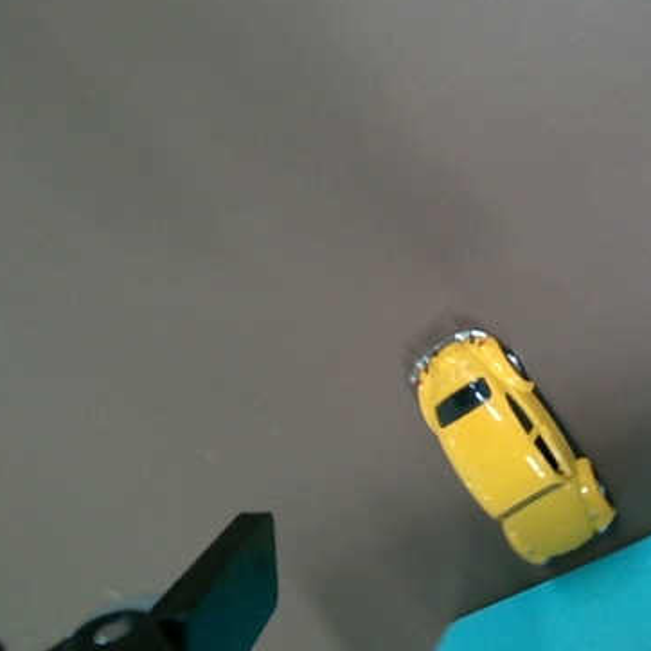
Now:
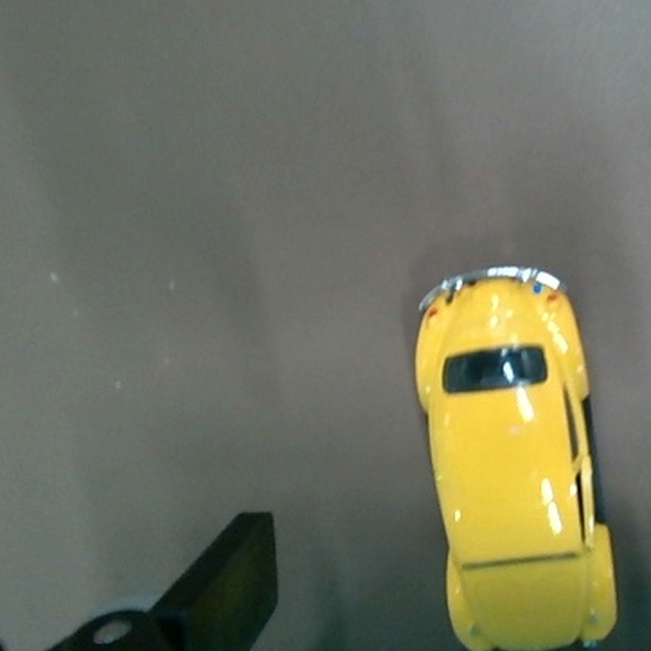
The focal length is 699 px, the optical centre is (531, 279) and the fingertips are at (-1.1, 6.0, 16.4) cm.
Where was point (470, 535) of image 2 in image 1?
[494, 499]
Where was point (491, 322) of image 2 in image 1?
[451, 375]
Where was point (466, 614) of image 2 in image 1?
[522, 543]
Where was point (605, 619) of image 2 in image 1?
[604, 512]
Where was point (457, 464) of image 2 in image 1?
[469, 464]
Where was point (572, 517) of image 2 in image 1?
[544, 463]
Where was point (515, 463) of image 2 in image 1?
[499, 448]
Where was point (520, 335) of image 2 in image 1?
[472, 374]
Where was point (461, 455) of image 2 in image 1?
[469, 458]
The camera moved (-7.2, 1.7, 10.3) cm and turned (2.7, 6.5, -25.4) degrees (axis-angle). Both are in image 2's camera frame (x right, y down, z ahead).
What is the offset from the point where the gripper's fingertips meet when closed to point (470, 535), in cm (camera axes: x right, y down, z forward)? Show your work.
Same point in image 1: (494, 499)
Lens distortion: small
Without the rotation = (494, 499) rotated by (-2.7, -6.5, 25.4) degrees = (313, 483)
Shift in x = 313 − 470 = -157 px
Pixels from centre = 313 − 531 = -218 px
Depth = (focal length × move right − pixels from centre × move ahead) / shift = (699 × (-7.2) − (-218) × 10.3) / (-157) = (-5032.8 − (-2245.4)) / (-157) = -2787.4 / (-157) = 17.8 cm
Right of the camera = (x − centre x) × depth / focal length = (470 − 531) × 17.8 / 699 = -1.6 cm
Down from the camera = (y − centre y) × depth / focal length = (535 − 279) × 17.8 / 699 = 6.5 cm
Offset = (right, down, depth) − fingertips = (-1.6, 6.5, 17.8) − (-1.1, 6.0, 16.4) = (-0.5, 0.5, 1.4) cm
Is that point where the fingertips would close? maybe
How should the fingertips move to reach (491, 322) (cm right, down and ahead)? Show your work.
Same point in image 1: (451, 375)
Lens distortion: small
Without the rotation = (451, 375) rotated by (-2.7, -6.5, 25.4) degrees = (329, 348)
Shift in x = 329 − 491 = -162 px
Pixels from centre = 329 − 531 = -202 px
Depth = (focal length × move right − pixels from centre × move ahead) / shift = (699 × (-7.2) − (-202) × 10.3) / (-162) = (-5032.8 − (-2080.6)) / (-162) = -2952.2 / (-162) = 18.2 cm
Right of the camera = (x − centre x) × depth / focal length = (491 − 531) × 18.2 / 699 = -1.0 cm
Down from the camera = (y − centre y) × depth / focal length = (322 − 279) × 18.2 / 699 = 1.1 cm
Offset = (right, down, depth) − fingertips = (-1.0, 1.1, 18.2) − (-1.1, 6.0, 16.4) = (0.1, -4.9, 1.8) cm
Is that point where the fingertips would close? no
